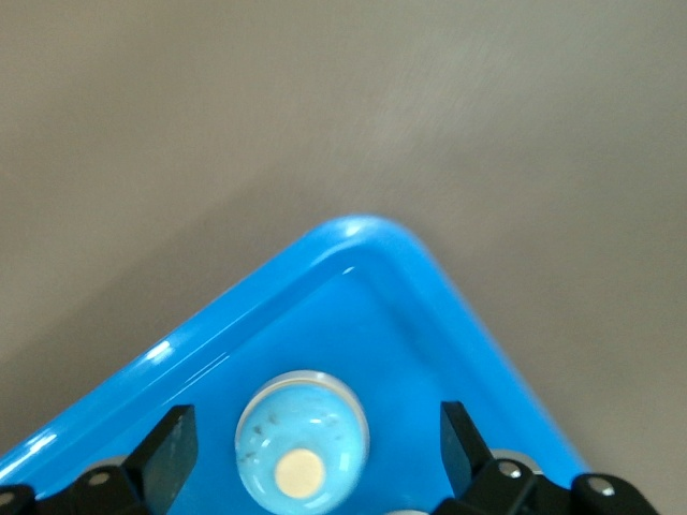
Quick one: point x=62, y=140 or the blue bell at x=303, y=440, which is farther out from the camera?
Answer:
Point x=62, y=140.
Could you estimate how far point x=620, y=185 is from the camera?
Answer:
Approximately 229 mm.
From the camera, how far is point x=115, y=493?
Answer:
Approximately 97 mm.
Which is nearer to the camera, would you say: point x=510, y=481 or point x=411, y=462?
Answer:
Point x=510, y=481.
